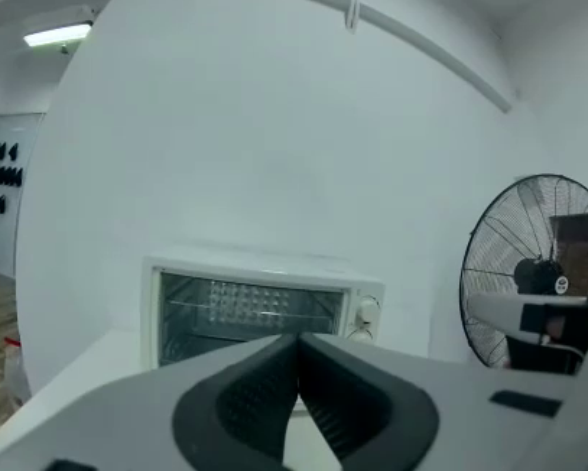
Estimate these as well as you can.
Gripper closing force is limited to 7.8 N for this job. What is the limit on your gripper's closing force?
7.8 N
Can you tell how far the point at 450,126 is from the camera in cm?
81.2 cm
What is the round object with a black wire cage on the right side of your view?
It is a fan.
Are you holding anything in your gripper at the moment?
No, my gripper doesn't appear to be holding anything.
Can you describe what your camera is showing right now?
My gripper is in front of a white toaster oven with a glass door against a plain white wall, with a black fan off to the right and a lit ceiling light at the upper left.
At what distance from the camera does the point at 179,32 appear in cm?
52.4 cm
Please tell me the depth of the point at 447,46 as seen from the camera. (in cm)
79.1 cm
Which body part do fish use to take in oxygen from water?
Fish use their gills to take in oxygen from water.
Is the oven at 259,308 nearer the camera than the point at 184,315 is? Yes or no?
no
